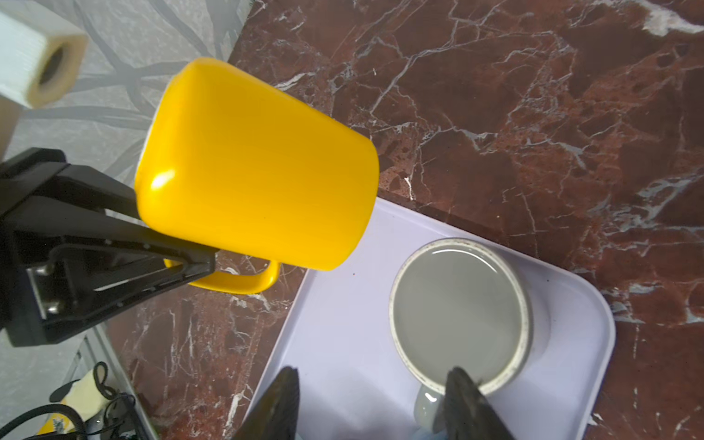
depth of the spot at pixel <300, 7> - 543 mm
distant one of the spot at pixel <113, 7>, the spot at pixel <51, 387> - the spot at pixel <51, 387>
line length the spot at pixel <113, 7> to the spot at pixel <300, 7> - 323 mm
